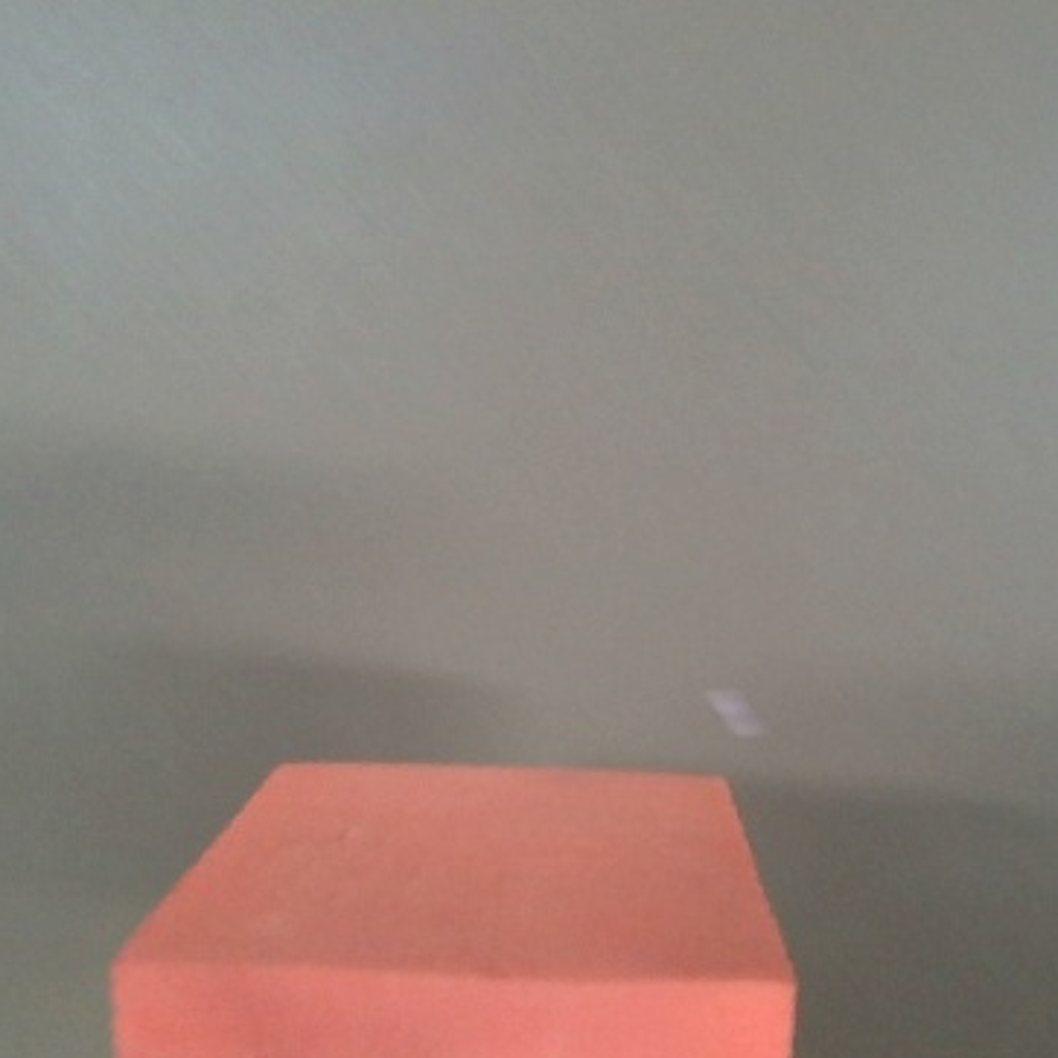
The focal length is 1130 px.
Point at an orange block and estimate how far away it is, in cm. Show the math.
Location: (453, 1024)
Endpoints: (118, 1047), (788, 1047)
Apparent size = 788 - 118 = 670 px
Actual size ≈ 6.3 cm
Distance from the camera = focal length · actual size / apparent size = 1130 · 6.3 / 670 = 10.6 cm
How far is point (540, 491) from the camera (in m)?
0.257
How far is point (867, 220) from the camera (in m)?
0.238
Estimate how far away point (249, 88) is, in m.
0.248
